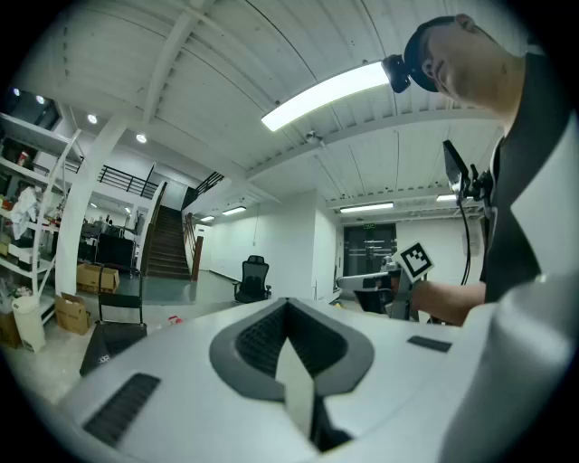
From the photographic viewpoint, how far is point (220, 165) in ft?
7.324

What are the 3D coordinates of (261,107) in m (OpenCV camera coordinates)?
(-0.326, -1.497, 1.309)

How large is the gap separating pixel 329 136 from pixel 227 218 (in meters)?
4.840

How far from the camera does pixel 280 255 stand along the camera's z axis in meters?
3.293

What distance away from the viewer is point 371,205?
270.4cm

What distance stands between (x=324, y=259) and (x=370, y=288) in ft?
10.335

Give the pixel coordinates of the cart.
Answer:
[111, 341]

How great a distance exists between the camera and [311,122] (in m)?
1.495

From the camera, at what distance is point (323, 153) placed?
79.38 inches

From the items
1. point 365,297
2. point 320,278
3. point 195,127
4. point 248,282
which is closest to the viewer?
point 365,297

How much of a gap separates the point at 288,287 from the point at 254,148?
9.302 ft

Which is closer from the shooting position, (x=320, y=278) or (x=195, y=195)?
(x=320, y=278)

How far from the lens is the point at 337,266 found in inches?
172.30

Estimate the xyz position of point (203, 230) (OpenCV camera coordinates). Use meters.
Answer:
(-3.779, -0.013, 5.539)

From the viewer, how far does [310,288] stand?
2654 millimetres

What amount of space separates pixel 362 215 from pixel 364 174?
2.060m

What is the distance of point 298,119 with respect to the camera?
146.9 cm

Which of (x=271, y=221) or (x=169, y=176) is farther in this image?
(x=169, y=176)
